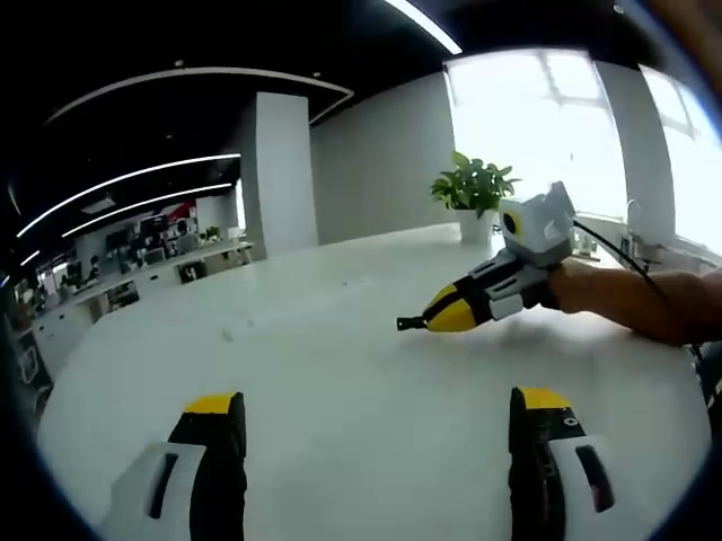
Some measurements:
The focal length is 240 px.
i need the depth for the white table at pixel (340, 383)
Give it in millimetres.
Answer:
202 mm
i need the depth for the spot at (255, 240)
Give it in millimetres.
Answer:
2548 mm
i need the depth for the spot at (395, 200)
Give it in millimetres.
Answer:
2742 mm
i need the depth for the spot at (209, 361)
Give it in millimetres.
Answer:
235 mm
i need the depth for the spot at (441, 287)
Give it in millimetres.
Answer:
413 mm
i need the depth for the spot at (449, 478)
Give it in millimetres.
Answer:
102 mm
